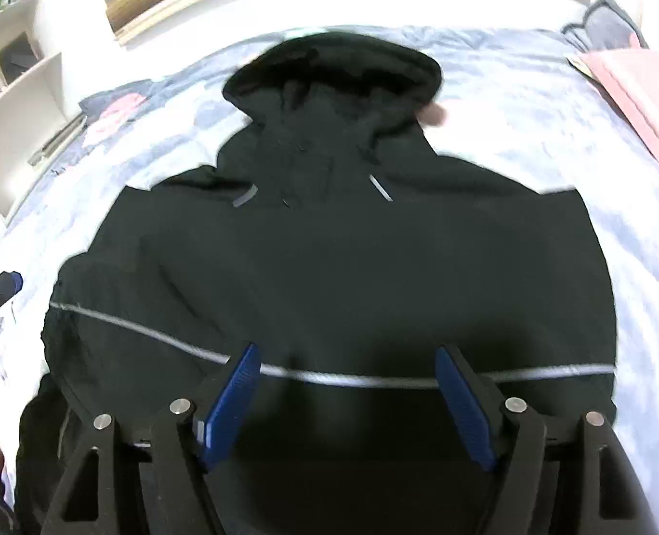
Q1. Can you see whether the bedcover at (567, 141) or the black jacket at (331, 257) is farther from the camera?
A: the bedcover
B: the black jacket
A1. A

Q2. How far does the surface at (584, 404) lie from the point of view of this shot?
A: 10.7 centimetres
B: 48.5 centimetres
C: 22.8 centimetres
A2. A

Q3. how far is it the bedcover at (567, 141) to the surface at (270, 416)
A: 42.0 centimetres
B: 161.2 centimetres
C: 82.3 centimetres
A3. A

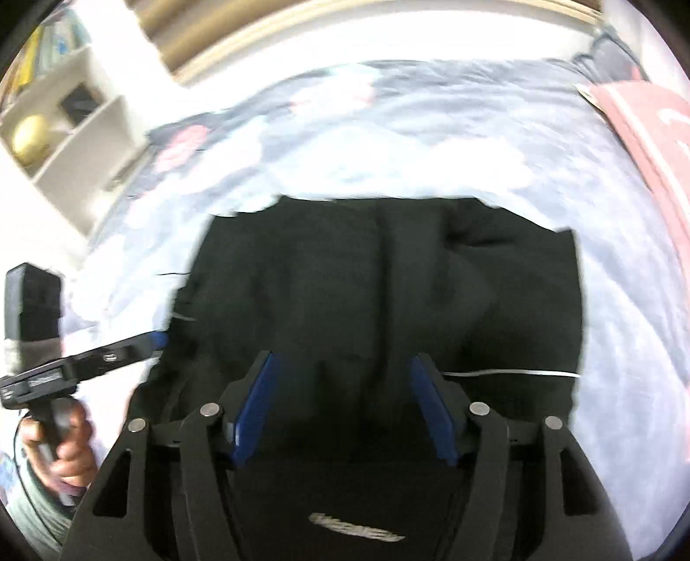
Q4. Can you see whether the surface at (125, 353) or the surface at (213, 196) is farther from the camera?
A: the surface at (125, 353)
B: the surface at (213, 196)
A4. B

Q5. How far does the surface at (410, 71) lie from the point of view of this shot?
A: 292.2 centimetres
B: 162.9 centimetres
C: 50.7 centimetres
D: 90.9 centimetres
A5. C

Q6. how far is it the surface at (410, 71) to the surface at (559, 179)
A: 21.9 centimetres
B: 46.8 centimetres
C: 32.0 centimetres
A6. B

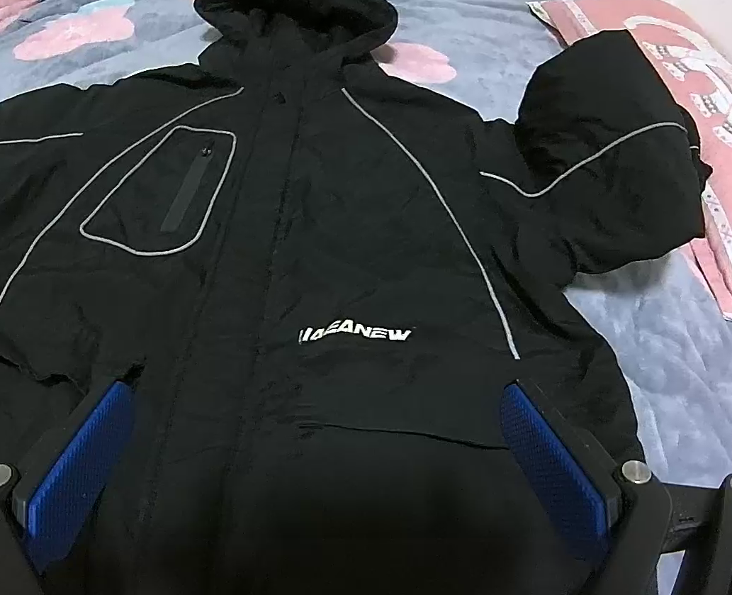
Q7. Can you see whether the surface at (293, 279) or the surface at (502, 24) is farther from the camera?
A: the surface at (293, 279)
B: the surface at (502, 24)
A7. B

Q8. How far does the surface at (165, 506) lie from the point of view of this shot?
A: 19.5 centimetres
B: 35.6 centimetres
A8. A

Q9. how far is it the white lettering at (356, 330) to the surface at (502, 24)
A: 72.5 centimetres
B: 37.3 centimetres
C: 141.1 centimetres
A9. A

